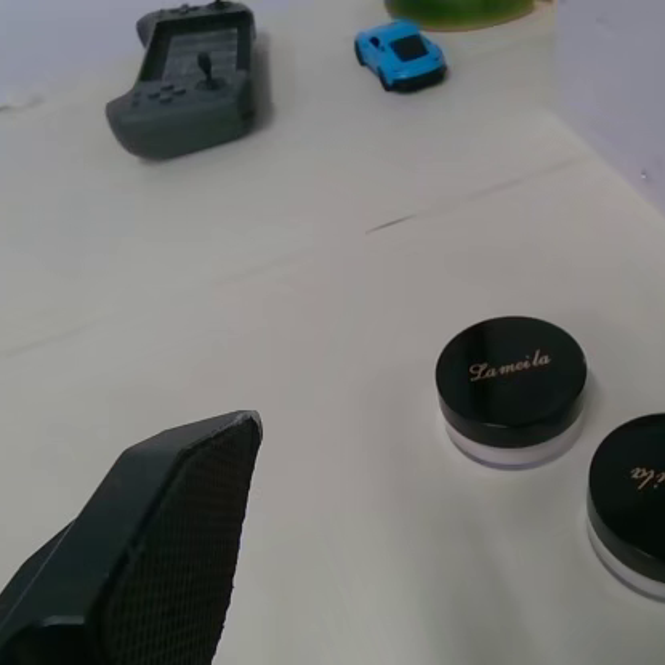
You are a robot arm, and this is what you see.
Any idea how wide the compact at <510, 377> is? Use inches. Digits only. 1.9
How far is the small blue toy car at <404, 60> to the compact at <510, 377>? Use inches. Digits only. 11.8
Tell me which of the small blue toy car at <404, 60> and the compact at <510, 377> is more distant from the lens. small blue toy car
